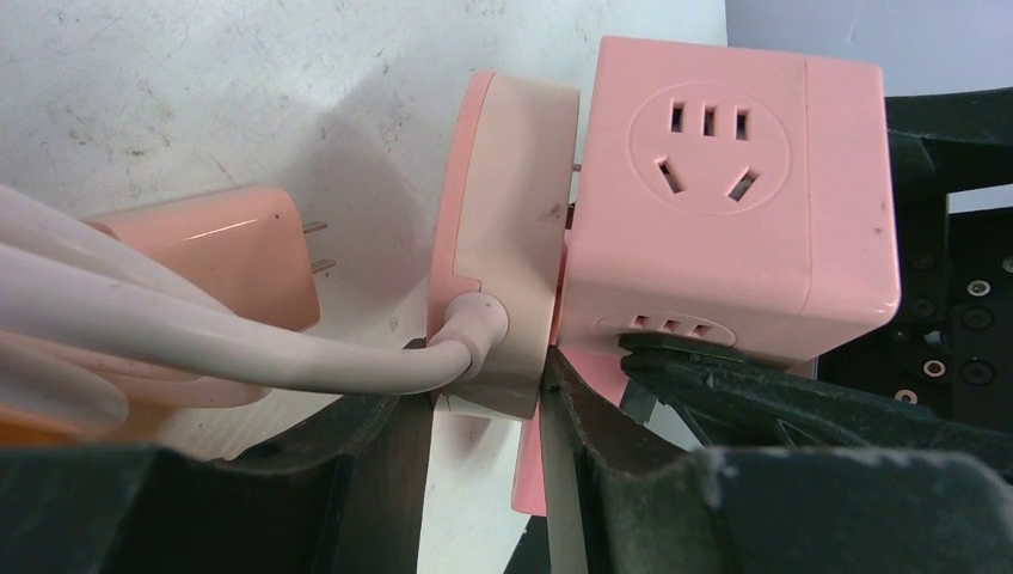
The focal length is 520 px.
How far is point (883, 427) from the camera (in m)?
0.112
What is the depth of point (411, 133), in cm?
20.1
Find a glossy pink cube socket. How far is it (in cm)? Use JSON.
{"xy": [732, 239], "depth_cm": 9.4}
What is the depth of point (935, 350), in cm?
15.0
